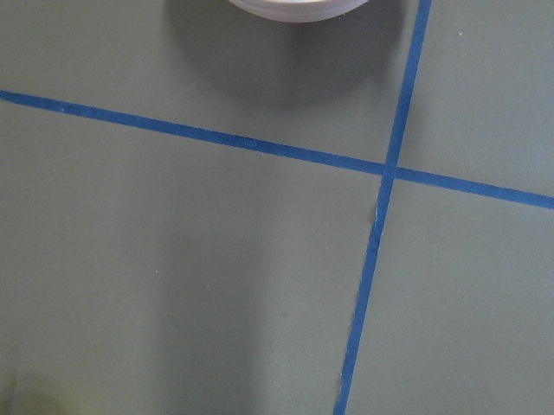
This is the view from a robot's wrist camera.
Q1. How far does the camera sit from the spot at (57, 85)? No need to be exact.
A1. 35 cm

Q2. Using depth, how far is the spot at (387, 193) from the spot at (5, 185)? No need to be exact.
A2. 33 cm

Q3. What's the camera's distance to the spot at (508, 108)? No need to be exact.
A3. 34 cm

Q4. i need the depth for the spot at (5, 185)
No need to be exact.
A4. 35 cm

